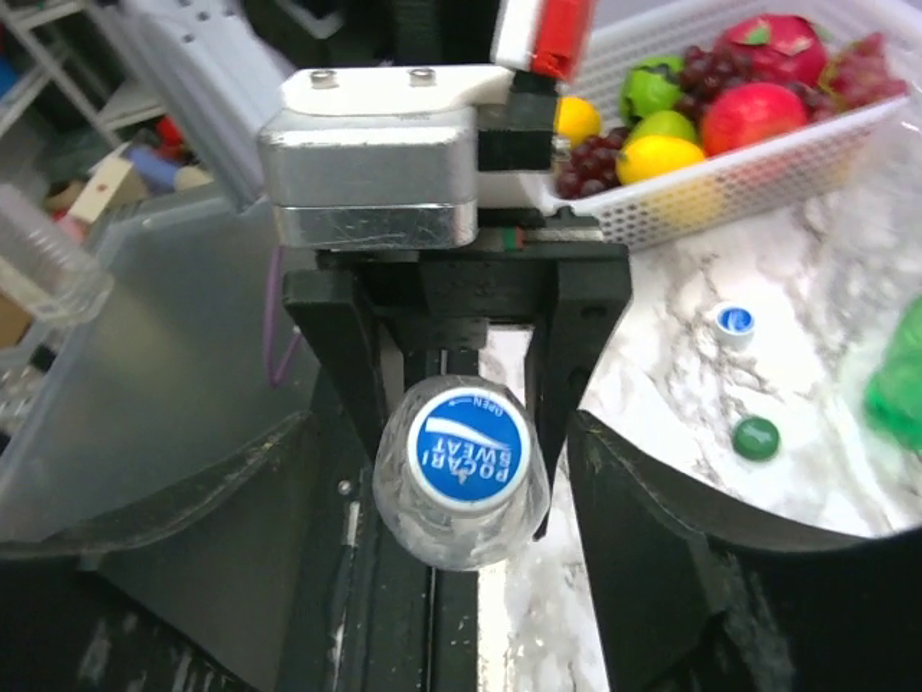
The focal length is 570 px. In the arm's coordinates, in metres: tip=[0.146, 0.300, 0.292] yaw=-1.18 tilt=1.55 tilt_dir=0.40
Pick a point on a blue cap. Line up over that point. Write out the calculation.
Blue cap: pixel (468, 446)
Where the gripper would land: (564, 642)
Gap right in the picture ≈ 0.009 m (measured parallel to the ground, though from here the point appears left of the landing spot)
Gap up in the picture ≈ -0.015 m (measured parallel to the ground, though from here the point appears above the landing spot)
Picture right, in the arm's axes = (cos(yaw), sin(yaw)) = (cos(-1.18), sin(-1.18)) = (0.381, -0.925)
Picture up, in the arm's axes = (-sin(yaw), cos(yaw)) = (0.925, 0.381)
Move = gap right × picture right + gap up × picture up = 0.009 × (0.381, -0.925) + (-0.015) × (0.925, 0.381) = (-0.010, -0.014) m
Target = tip + move = (0.146, 0.300) + (-0.010, -0.014) = (0.136, 0.286) m
Length of the move = √((-0.010)² + (-0.014)²) = 0.017 m
Lined up before the move (within 0.02 m)? 0.017 < 0.02, so yes
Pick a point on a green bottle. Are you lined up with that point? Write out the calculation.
Green bottle: pixel (895, 388)
Where the gripper would land: (564, 642)
Gap right in the picture ≈ 0.222 m
Gap up in the picture ≈ 0.113 m
Picture right, in the arm's axes = (cos(yaw), sin(yaw)) = (cos(-1.18), sin(-1.18)) = (0.381, -0.925)
Picture up, in the arm's axes = (-sin(yaw), cos(yaw)) = (0.925, 0.381)
Move = gap right × picture right + gap up × picture up = 0.222 × (0.381, -0.925) + 0.113 × (0.925, 0.381) = (0.189, -0.162) m
Target = tip + move = (0.146, 0.300) + (0.189, -0.162) = (0.335, 0.138) m
Length of the move = √(0.189² + (-0.162)²) = 0.249 m
Lined up (within 0.02 m)? 0.249 ≥ 0.02, so no
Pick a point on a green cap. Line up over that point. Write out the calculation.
Green cap: pixel (757, 438)
Where the gripper would land: (564, 642)
Gap right in the picture ≈ 0.149 m
Gap up in the picture ≈ 0.115 m
Picture right, in the arm's axes = (cos(yaw), sin(yaw)) = (cos(-1.18), sin(-1.18)) = (0.381, -0.925)
Picture up, in the arm's axes = (-sin(yaw), cos(yaw)) = (0.925, 0.381)
Move = gap right × picture right + gap up × picture up = 0.149 × (0.381, -0.925) + 0.115 × (0.925, 0.381) = (0.163, -0.094) m
Target = tip + move = (0.146, 0.300) + (0.163, -0.094) = (0.309, 0.206) m
Length of the move = √(0.163² + (-0.094)²) = 0.188 m
Lined up before the move (within 0.02 m)? 0.188 ≥ 0.02, so no
